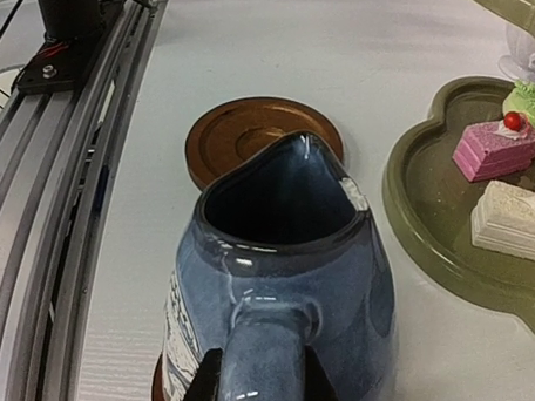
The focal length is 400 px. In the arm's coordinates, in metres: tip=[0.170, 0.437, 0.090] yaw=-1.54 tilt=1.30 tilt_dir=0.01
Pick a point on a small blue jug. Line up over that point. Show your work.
Small blue jug: pixel (278, 266)
Going straight down, the gripper lands at: (261, 366)
Offset right in the image ≈ 0.005 m
Offset up in the image ≈ 0.018 m
Image right, in the arm's axes = (cos(yaw), sin(yaw)) = (cos(-1.54), sin(-1.54)) = (0.031, -1.000)
Image up, in the arm's axes = (-sin(yaw), cos(yaw)) = (1.000, 0.031)
Move = offset right × image right + offset up × image up = 0.005 × (0.031, -1.000) + 0.018 × (1.000, 0.031) = (0.018, -0.004) m
Goal = tip + move = (0.170, 0.437) + (0.018, -0.004) = (0.188, 0.433) m
Length of the move = √(0.018² + (-0.004)²) = 0.018 m
Lined up before the move (within 0.02 m)? 0.018 < 0.02, so yes
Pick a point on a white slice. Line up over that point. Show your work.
White slice: pixel (519, 219)
Going straight down, the gripper lands at: (261, 366)
Offset right in the image ≈ 0.151 m
Offset up in the image ≈ 0.088 m
Image right, in the arm's axes = (cos(yaw), sin(yaw)) = (cos(-1.54), sin(-1.54)) = (0.031, -1.000)
Image up, in the arm's axes = (-sin(yaw), cos(yaw)) = (1.000, 0.031)
Move = offset right × image right + offset up × image up = 0.151 × (0.031, -1.000) + 0.088 × (1.000, 0.031) = (0.093, -0.148) m
Goal = tip + move = (0.170, 0.437) + (0.093, -0.148) = (0.263, 0.289) m
Length of the move = √(0.093² + (-0.148)²) = 0.175 m
Lined up before the move (within 0.02 m)? 0.175 ≥ 0.02, so no
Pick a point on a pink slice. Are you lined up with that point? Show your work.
Pink slice: pixel (495, 147)
Going straight down, the gripper lands at: (261, 366)
Offset right in the image ≈ 0.163 m
Offset up in the image ≈ 0.150 m
Image right, in the arm's axes = (cos(yaw), sin(yaw)) = (cos(-1.54), sin(-1.54)) = (0.031, -1.000)
Image up, in the arm's axes = (-sin(yaw), cos(yaw)) = (1.000, 0.031)
Move = offset right × image right + offset up × image up = 0.163 × (0.031, -1.000) + 0.150 × (1.000, 0.031) = (0.155, -0.158) m
Goal = tip + move = (0.170, 0.437) + (0.155, -0.158) = (0.325, 0.279) m
Length of the move = √(0.155² + (-0.158)²) = 0.221 m
Lined up (within 0.02 m)? 0.221 ≥ 0.02, so no
